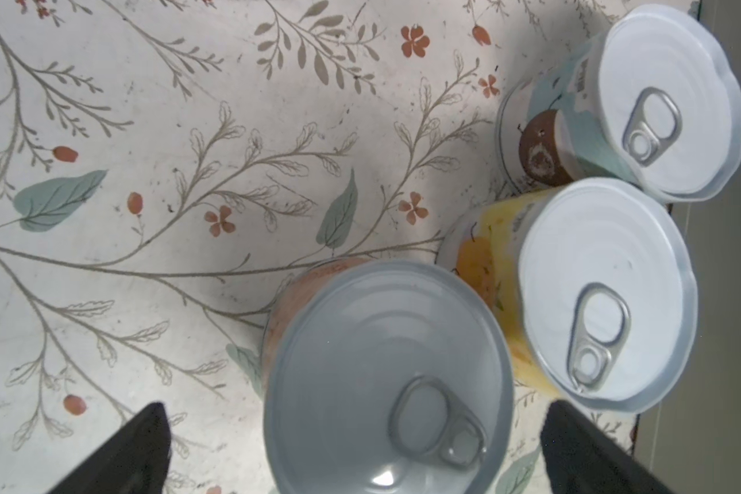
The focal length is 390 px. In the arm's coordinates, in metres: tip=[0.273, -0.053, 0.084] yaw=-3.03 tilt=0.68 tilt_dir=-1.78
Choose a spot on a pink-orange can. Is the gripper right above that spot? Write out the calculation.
Pink-orange can: pixel (388, 335)
Going straight down, the gripper lands at: (341, 410)
Error right in the picture: about 0.013 m
Error up in the picture: about 0.019 m
Picture right, in the arm's axes = (cos(yaw), sin(yaw)) = (cos(-3.03), sin(-3.03)) = (-0.994, -0.111)
Picture up, in the arm's axes = (-sin(yaw), cos(yaw)) = (0.111, -0.994)
Move = error right * picture right + error up * picture up = 0.013 * (-0.994, -0.111) + 0.019 * (0.111, -0.994) = (-0.011, -0.020) m
New position = tip + move = (0.273, -0.053) + (-0.011, -0.020) = (0.262, -0.073) m
Distance to move = sqrt((-0.011)^2 + (-0.020)^2) = 0.023 m
Lined up (within 0.02 m)? 0.023 >= 0.02, so no
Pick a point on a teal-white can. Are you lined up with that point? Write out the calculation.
Teal-white can: pixel (670, 104)
Going straight down, the gripper lands at: (341, 410)
Error right in the picture: about 0.132 m
Error up in the picture: about 0.096 m
Picture right, in the arm's axes = (cos(yaw), sin(yaw)) = (cos(-3.03), sin(-3.03)) = (-0.994, -0.111)
Picture up, in the arm's axes = (-sin(yaw), cos(yaw)) = (0.111, -0.994)
Move = error right * picture right + error up * picture up = 0.132 * (-0.994, -0.111) + 0.096 * (0.111, -0.994) = (-0.121, -0.110) m
New position = tip + move = (0.273, -0.053) + (-0.121, -0.110) = (0.152, -0.163) m
Distance to move = sqrt((-0.121)^2 + (-0.110)^2) = 0.164 m
Lined up (within 0.02 m)? 0.164 >= 0.02, so no
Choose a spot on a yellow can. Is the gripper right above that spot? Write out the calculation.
Yellow can: pixel (604, 294)
Going straight down, the gripper lands at: (341, 410)
Error right in the picture: about 0.093 m
Error up in the picture: about 0.028 m
Picture right, in the arm's axes = (cos(yaw), sin(yaw)) = (cos(-3.03), sin(-3.03)) = (-0.994, -0.111)
Picture up, in the arm's axes = (-sin(yaw), cos(yaw)) = (0.111, -0.994)
Move = error right * picture right + error up * picture up = 0.093 * (-0.994, -0.111) + 0.028 * (0.111, -0.994) = (-0.089, -0.038) m
New position = tip + move = (0.273, -0.053) + (-0.089, -0.038) = (0.184, -0.091) m
Distance to move = sqrt((-0.089)^2 + (-0.038)^2) = 0.097 m
Lined up (within 0.02 m)? 0.097 >= 0.02, so no
